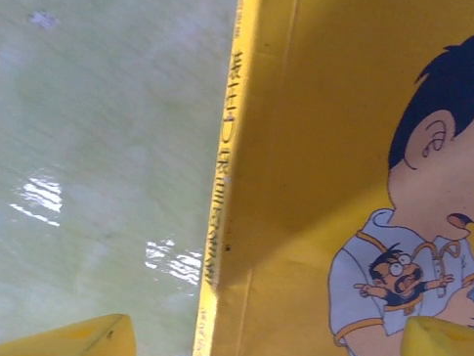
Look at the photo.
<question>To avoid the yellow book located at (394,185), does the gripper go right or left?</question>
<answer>left</answer>
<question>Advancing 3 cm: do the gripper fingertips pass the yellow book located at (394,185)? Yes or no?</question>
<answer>yes</answer>
